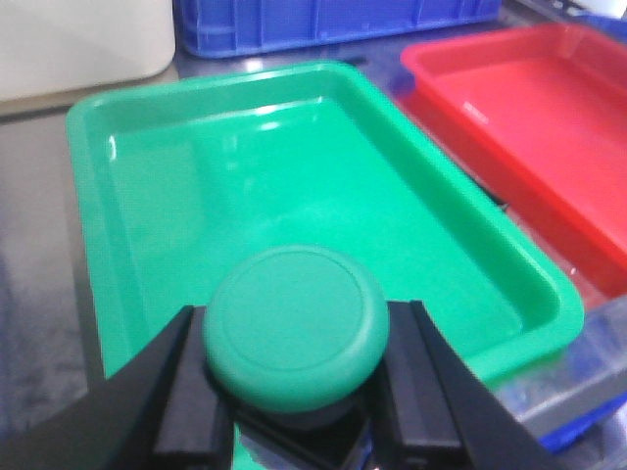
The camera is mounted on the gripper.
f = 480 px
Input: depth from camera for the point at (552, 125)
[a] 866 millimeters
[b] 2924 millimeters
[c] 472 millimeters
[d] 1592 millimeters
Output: c
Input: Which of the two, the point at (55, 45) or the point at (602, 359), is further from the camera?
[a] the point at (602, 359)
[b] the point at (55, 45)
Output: b
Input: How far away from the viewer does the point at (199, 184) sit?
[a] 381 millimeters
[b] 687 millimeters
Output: a
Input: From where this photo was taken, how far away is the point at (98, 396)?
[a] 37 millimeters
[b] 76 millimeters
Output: b
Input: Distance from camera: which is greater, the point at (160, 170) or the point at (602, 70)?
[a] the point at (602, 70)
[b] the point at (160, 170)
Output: a
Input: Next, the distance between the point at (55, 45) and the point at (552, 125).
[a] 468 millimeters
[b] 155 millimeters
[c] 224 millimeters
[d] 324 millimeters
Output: a
